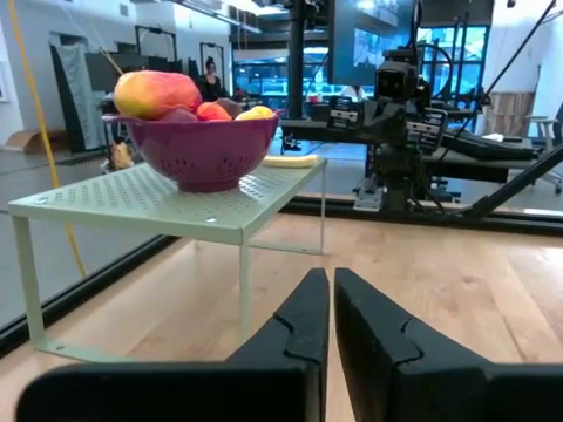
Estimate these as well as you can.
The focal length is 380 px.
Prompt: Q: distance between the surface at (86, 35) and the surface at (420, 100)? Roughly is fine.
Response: 17 ft

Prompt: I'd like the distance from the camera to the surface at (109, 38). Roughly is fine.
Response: 15 ft

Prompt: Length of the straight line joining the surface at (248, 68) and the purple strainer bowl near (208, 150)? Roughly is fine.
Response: 15 ft

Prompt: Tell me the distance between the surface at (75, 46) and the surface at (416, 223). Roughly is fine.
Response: 17 ft

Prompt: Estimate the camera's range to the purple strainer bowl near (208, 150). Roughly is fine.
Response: 1 ft

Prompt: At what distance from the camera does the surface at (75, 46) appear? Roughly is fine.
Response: 15 ft

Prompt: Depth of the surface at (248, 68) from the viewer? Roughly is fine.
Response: 15 ft

